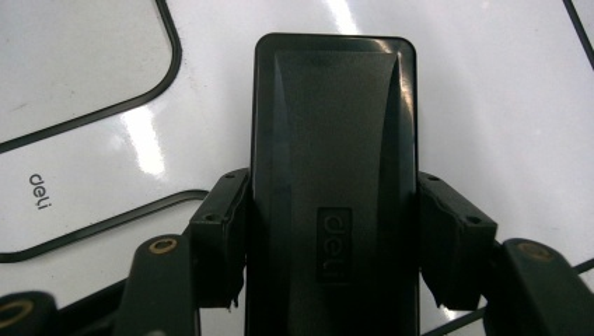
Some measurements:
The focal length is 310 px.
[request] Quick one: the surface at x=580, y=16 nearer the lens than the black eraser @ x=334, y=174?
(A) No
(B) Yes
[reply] A
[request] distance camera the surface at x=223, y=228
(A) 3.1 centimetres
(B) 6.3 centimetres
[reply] B
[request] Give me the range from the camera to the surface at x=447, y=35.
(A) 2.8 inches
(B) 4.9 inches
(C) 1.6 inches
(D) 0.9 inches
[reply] B
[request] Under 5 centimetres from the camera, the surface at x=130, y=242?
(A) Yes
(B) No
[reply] B
